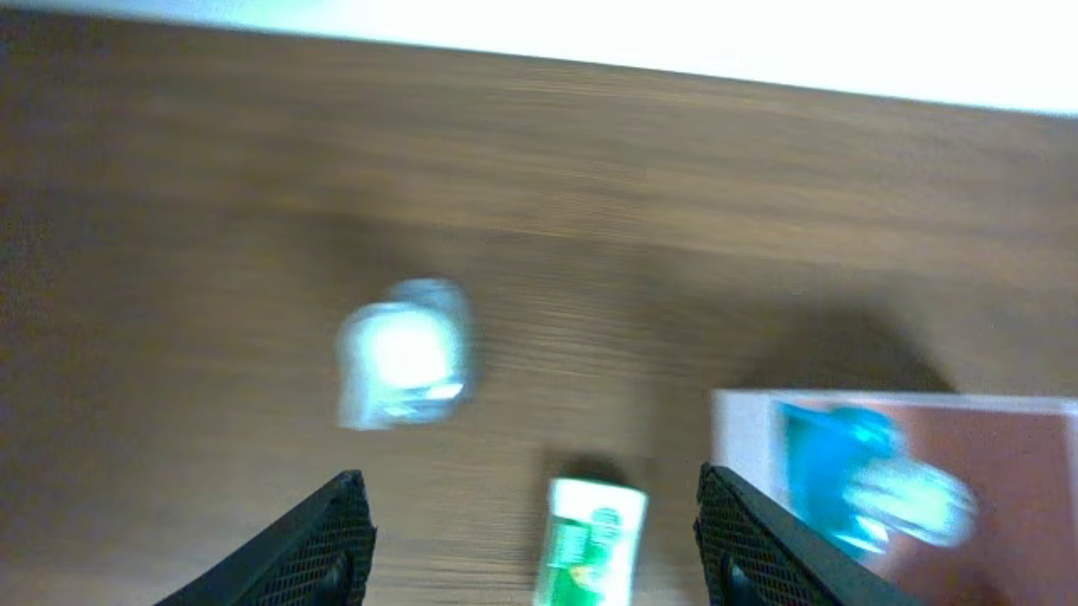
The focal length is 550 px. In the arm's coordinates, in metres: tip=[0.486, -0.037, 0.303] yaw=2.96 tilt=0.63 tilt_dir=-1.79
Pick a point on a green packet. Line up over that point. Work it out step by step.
Green packet: at (597, 510)
Going straight down, the gripper lands at: (526, 421)
Gap right in the picture ≈ 0.049 m
Gap up in the picture ≈ -0.057 m
Picture right, in the arm's axes = (cos(yaw), sin(yaw)) = (cos(2.96), sin(2.96)) = (-0.984, 0.181)
Picture up, in the arm's axes = (-sin(yaw), cos(yaw)) = (-0.181, -0.984)
Move = gap right × picture right + gap up × picture up = 0.049 × (-0.984, 0.181) + (-0.057) × (-0.181, -0.984) = (-0.038, 0.065) m
New position = tip + move = (0.486, -0.037) + (-0.038, 0.065) = (0.448, 0.028) m
Distance to move = √((-0.038)² + 0.065²) = 0.075 m
Lined up already (within 0.02 m)? 0.075 ≥ 0.02, so no
